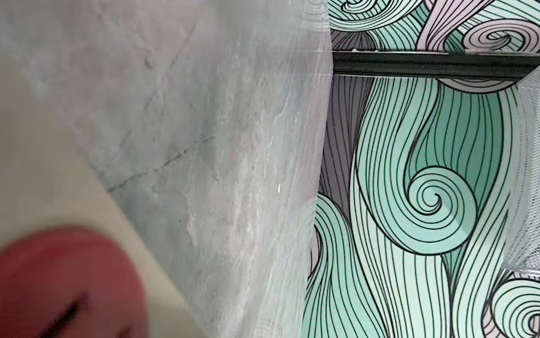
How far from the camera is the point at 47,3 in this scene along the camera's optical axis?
0.217ft

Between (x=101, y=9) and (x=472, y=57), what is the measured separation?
0.695 metres

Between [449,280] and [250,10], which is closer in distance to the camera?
[250,10]

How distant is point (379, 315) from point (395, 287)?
5.0 centimetres

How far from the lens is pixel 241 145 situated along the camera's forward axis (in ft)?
0.628

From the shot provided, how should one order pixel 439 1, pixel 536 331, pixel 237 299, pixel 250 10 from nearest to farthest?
pixel 250 10
pixel 237 299
pixel 439 1
pixel 536 331

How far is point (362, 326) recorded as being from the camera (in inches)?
24.55

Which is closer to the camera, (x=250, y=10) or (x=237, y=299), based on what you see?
(x=250, y=10)

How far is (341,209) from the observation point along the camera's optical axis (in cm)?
65.8

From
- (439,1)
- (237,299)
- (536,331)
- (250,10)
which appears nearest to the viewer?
(250,10)

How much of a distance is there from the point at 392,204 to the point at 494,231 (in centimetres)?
15.4

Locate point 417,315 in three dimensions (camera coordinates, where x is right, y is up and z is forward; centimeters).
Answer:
(23.2, -21.8, 61.4)

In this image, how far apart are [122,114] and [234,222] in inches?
4.36

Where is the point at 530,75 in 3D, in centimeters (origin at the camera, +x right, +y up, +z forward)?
(38.5, 13.0, 58.2)

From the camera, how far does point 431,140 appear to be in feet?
2.139

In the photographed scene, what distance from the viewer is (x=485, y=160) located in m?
0.633

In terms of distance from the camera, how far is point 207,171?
0.151 metres

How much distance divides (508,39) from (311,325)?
1.735 ft

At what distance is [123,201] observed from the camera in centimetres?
9.7

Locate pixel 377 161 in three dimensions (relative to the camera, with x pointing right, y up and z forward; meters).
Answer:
(0.183, 0.011, 0.661)

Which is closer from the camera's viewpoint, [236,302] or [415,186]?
[236,302]

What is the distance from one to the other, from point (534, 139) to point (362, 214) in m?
0.264

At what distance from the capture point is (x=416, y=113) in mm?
663
